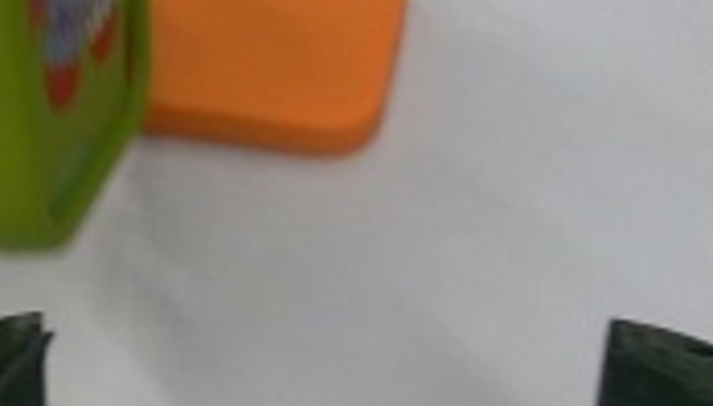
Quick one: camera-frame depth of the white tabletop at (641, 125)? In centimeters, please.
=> Roughly 23.8 centimeters
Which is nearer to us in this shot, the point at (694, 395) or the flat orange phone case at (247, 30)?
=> The point at (694, 395)
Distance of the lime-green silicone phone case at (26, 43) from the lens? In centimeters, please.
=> Roughly 12.9 centimeters
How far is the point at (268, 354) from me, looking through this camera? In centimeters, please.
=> Roughly 18.5 centimeters
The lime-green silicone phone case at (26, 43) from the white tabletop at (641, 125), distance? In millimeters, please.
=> Roughly 162 millimeters
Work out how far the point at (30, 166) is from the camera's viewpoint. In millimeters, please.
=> Roughly 134 millimeters
